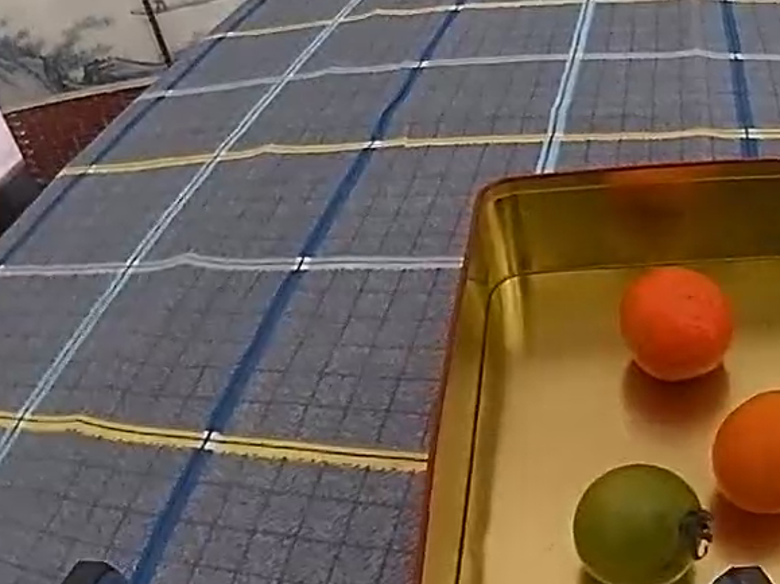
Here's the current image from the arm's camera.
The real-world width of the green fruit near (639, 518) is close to 4 cm.
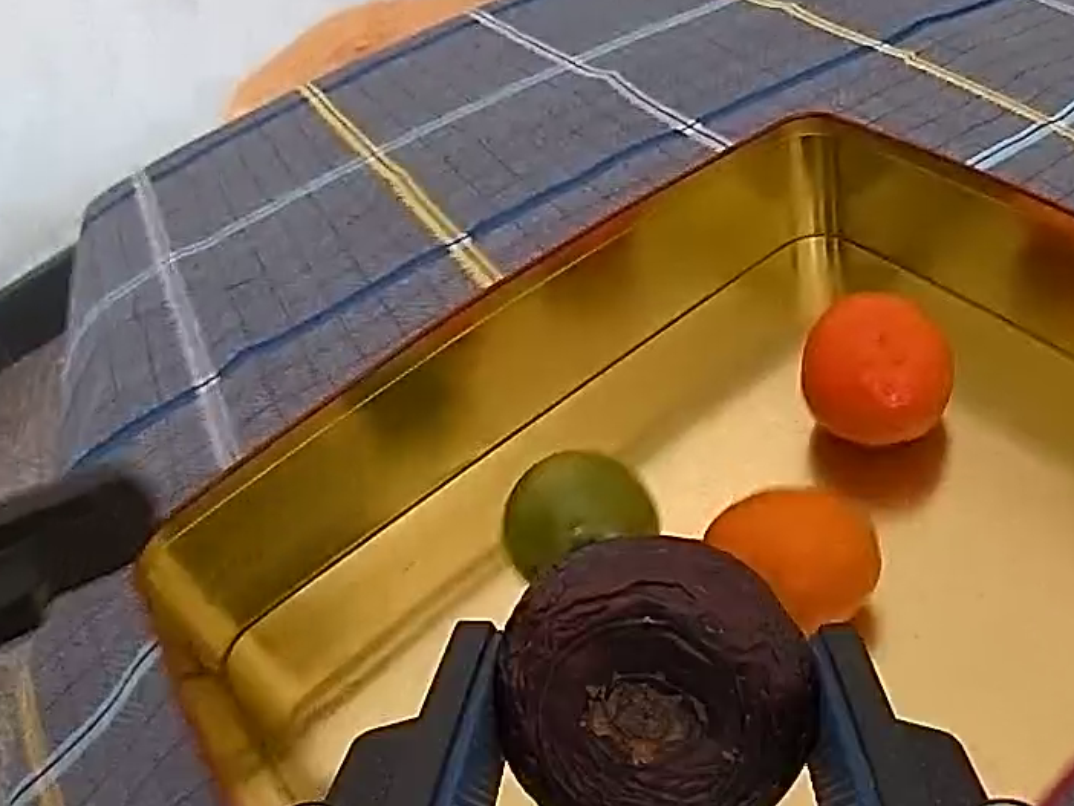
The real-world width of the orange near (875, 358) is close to 4 cm.
